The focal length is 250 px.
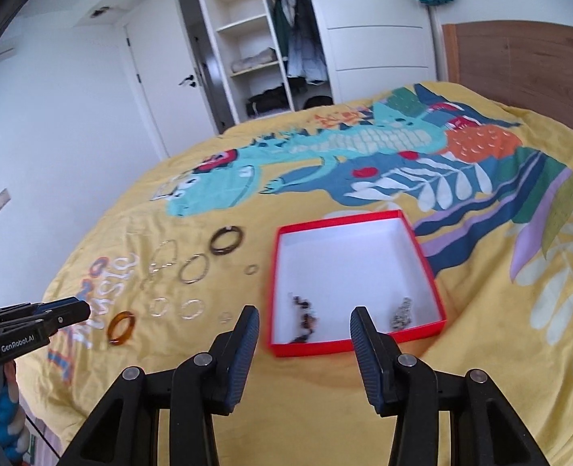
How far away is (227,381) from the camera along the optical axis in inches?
2.59

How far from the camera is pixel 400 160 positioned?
0.556 m

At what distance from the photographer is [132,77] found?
1798mm

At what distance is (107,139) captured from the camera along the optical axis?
1.663m

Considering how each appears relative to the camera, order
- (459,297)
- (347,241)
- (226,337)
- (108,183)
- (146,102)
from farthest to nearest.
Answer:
1. (146,102)
2. (108,183)
3. (347,241)
4. (459,297)
5. (226,337)

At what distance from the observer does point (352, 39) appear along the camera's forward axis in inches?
45.78

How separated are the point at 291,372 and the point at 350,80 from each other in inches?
63.72

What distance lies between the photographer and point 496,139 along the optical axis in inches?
16.17

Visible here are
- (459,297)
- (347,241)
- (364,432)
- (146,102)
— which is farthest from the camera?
(146,102)

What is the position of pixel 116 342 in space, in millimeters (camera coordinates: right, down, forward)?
(-312, 189, 340)

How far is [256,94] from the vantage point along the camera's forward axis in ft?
5.957

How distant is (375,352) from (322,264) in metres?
0.301

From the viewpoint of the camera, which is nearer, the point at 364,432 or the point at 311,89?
the point at 364,432

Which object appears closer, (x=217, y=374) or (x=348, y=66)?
(x=217, y=374)

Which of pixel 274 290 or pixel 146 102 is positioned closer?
pixel 274 290

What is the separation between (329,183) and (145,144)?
239.0 cm

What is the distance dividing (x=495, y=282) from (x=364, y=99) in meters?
1.197

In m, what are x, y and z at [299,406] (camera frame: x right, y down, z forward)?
(0.011, 0.181, 0.215)

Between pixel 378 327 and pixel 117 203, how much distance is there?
122.2 centimetres

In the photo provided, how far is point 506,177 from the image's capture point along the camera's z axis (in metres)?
0.354

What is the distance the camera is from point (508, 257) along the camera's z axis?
0.248 meters

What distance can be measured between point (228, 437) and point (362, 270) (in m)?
0.287

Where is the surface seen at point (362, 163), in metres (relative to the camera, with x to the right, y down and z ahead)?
(0.190, -0.177, 0.591)
